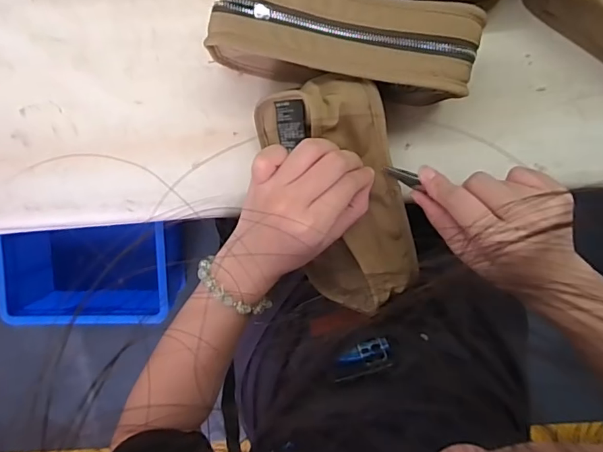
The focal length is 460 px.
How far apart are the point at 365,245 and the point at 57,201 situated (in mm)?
266

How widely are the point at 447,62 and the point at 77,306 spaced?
3.240 ft

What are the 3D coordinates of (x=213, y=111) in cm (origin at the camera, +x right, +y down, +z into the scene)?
(-7.5, -9.7, 38.8)

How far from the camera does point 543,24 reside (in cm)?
38.1

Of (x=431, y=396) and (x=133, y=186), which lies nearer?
(x=133, y=186)

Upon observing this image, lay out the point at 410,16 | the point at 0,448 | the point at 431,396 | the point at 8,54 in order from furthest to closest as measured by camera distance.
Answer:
1. the point at 0,448
2. the point at 431,396
3. the point at 8,54
4. the point at 410,16

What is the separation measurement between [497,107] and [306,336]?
1.050 ft

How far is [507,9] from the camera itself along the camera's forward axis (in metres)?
0.380

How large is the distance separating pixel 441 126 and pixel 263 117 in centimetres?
14.9

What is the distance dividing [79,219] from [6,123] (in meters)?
0.103

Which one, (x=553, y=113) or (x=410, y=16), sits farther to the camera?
(x=553, y=113)

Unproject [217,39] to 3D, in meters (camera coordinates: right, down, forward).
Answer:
(-0.058, -0.128, 0.315)

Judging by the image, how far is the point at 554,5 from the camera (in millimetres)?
367

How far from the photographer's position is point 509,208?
0.979ft

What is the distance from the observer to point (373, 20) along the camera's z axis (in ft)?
1.000

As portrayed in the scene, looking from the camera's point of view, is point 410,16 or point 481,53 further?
point 481,53

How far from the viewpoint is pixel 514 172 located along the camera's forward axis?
1.078ft

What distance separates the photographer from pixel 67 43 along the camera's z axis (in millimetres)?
379

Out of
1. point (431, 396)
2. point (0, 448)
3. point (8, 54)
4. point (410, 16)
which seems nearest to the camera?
point (410, 16)

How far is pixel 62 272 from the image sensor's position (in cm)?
102.7

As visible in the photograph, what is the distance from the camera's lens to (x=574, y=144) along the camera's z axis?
392 millimetres

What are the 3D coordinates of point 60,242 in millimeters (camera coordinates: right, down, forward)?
(-549, 37, 1030)

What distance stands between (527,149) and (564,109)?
0.044 meters
